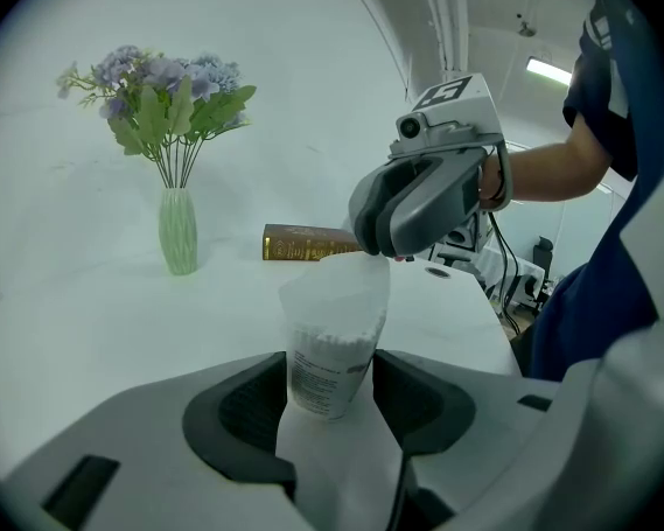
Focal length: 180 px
> What depth does the camera see the spot at (218, 225) at?
a) 16.0 inches b) 58.9 inches c) 8.4 inches d) 30.7 inches
a
> How far back from the lens is the spot at (426, 154)?
a) 4.7 inches b) 9.6 inches c) 19.5 inches
a
> Tell which is farther away: the spot at (205, 358) or the spot at (434, 297).
a) the spot at (434, 297) b) the spot at (205, 358)
a
> I'm trying to tell which is farther from the camera, the spot at (267, 323) or the spot at (180, 245).
a) the spot at (267, 323) b) the spot at (180, 245)
b
> What's the distance from my viewpoint to the spot at (350, 186)?
a) 36.9 inches b) 57.2 inches
a
